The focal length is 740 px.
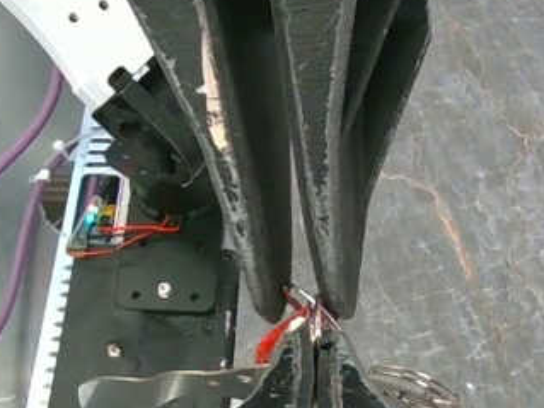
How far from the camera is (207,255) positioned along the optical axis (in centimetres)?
52.1

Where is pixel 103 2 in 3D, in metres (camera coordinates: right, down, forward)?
(-0.091, -0.109, 0.419)

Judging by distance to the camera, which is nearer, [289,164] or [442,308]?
[289,164]

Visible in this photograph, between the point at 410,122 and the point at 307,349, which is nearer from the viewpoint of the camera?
the point at 307,349

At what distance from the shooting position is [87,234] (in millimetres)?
535

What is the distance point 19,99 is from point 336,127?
1.677ft

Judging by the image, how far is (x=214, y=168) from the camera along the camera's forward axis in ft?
0.49

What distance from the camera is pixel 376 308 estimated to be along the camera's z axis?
20.15 inches

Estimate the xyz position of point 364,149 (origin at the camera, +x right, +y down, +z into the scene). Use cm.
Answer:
(2.1, -1.2, 16.9)

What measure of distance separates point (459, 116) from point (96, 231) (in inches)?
11.62

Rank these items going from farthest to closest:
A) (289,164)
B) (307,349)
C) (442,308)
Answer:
(442,308) → (289,164) → (307,349)

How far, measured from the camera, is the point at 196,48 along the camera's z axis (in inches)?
5.49

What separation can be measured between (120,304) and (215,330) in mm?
67

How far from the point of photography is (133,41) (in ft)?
1.39

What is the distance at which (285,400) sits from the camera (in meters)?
0.10

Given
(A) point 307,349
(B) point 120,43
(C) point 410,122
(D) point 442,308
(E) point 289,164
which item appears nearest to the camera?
(A) point 307,349

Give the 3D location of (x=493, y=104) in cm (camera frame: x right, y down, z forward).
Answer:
(18.1, -8.0, 59.5)

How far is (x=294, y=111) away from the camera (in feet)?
0.47

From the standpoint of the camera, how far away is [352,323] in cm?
50.7

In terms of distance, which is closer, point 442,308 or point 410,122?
point 442,308

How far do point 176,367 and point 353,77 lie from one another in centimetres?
37.2

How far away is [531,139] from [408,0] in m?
0.44

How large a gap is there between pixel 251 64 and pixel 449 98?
0.48m
